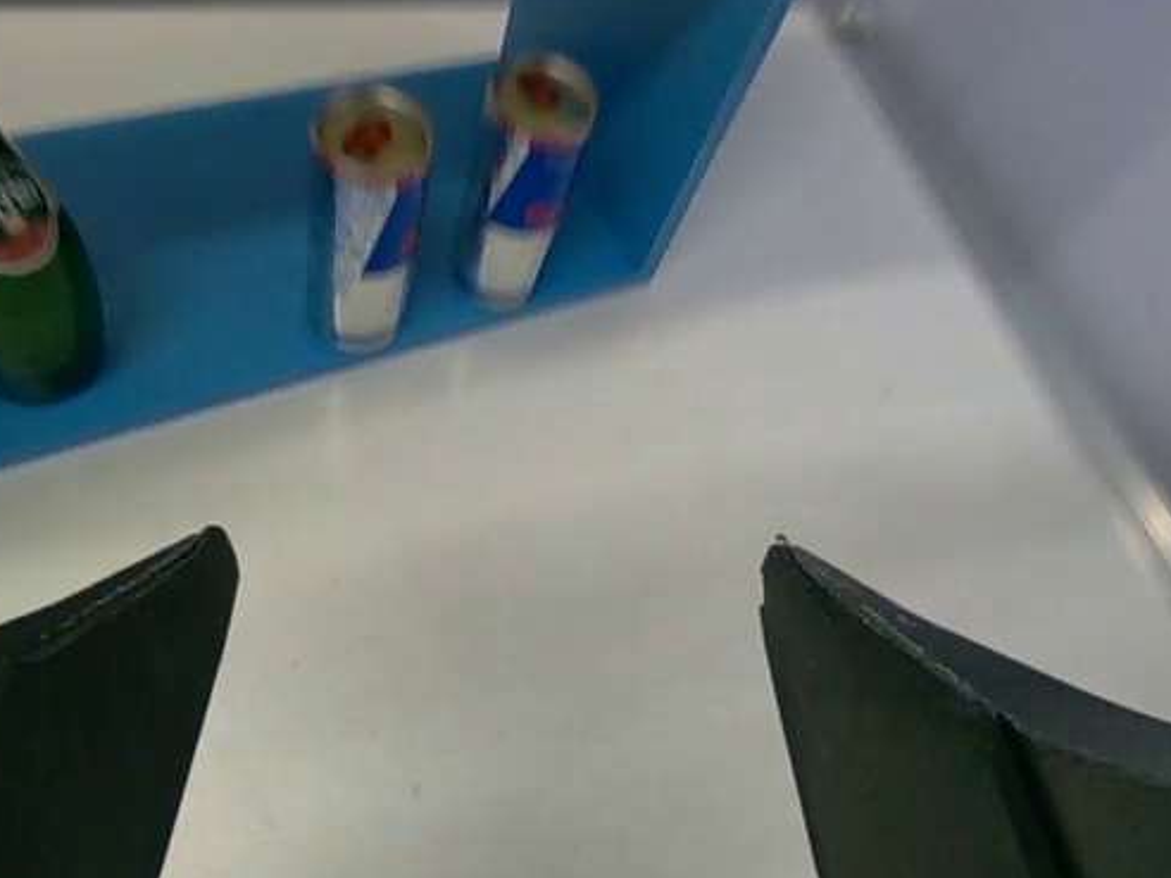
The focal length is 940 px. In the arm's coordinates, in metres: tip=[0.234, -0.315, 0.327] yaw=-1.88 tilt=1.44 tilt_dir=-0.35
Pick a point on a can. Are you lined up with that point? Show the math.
Can: at (374, 136)
Where the gripper would land if lowered straight down: (324, 843)
Gap right in the image ≈ -0.025 m, after correcting for the viewing angle (in raw pixels, the point is right of the landing spot)
Gap up in the image ≈ 0.258 m
Image right, in the arm's axes = (cos(yaw), sin(yaw)) = (cos(-1.88), sin(-1.88)) = (-0.304, -0.953)
Image up, in the arm's axes = (-sin(yaw), cos(yaw)) = (0.953, -0.304)
Move = gap right * image right + gap up * image up = -0.025 * (-0.304, -0.953) + 0.258 * (0.953, -0.304) = (0.253, -0.055) m
Goal = tip + move = (0.234, -0.315) + (0.253, -0.055) = (0.487, -0.370) m
Distance to move = sqrt(0.253^2 + (-0.055)^2) = 0.259 m
Lined up (within 0.02 m)? 0.259 >= 0.02, so no
